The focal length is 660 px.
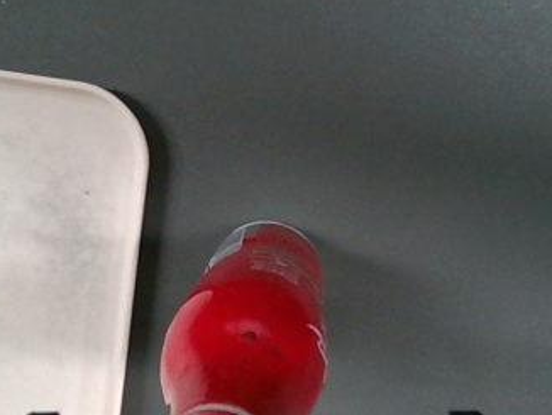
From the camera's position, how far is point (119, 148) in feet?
0.994

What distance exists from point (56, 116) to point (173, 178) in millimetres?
61

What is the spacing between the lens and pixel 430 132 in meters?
0.300

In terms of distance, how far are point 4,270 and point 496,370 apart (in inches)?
9.57

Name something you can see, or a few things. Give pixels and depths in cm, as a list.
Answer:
- bottle (246, 378): 16.4 cm

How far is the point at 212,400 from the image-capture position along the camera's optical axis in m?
0.151

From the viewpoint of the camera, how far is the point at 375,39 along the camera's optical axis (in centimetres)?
29.5

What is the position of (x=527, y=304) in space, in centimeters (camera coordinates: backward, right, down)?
(-31.1, 12.1, 4.6)

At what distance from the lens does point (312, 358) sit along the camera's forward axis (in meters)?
0.189

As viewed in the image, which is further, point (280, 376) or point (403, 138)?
point (403, 138)

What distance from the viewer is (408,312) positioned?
314 millimetres

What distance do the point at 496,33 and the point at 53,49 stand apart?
202mm

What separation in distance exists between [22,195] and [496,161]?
0.222 m

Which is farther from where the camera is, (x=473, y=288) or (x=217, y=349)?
(x=473, y=288)

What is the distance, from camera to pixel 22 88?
11.83 inches

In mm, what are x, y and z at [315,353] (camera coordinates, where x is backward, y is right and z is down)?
(-192, 12, 43)

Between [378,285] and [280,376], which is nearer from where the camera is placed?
[280,376]

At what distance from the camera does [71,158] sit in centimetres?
30.5
